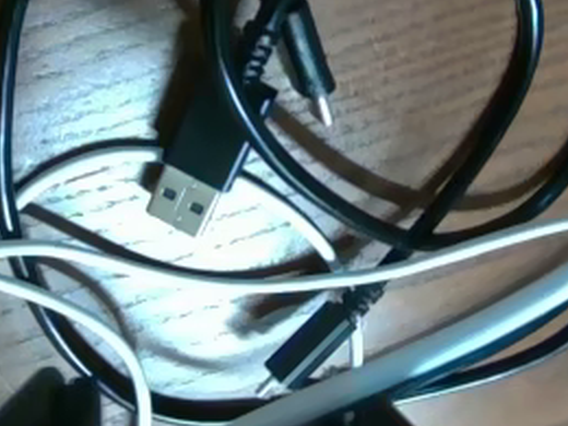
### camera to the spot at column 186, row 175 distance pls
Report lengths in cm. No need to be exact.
about 14 centimetres

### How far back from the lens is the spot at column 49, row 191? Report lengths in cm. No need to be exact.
about 13 centimetres

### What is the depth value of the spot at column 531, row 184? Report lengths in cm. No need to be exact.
about 18 centimetres

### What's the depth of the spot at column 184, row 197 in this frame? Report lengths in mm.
about 140 millimetres

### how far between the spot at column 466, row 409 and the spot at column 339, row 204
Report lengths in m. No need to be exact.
about 0.09 metres

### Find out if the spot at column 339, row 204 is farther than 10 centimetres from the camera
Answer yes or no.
yes

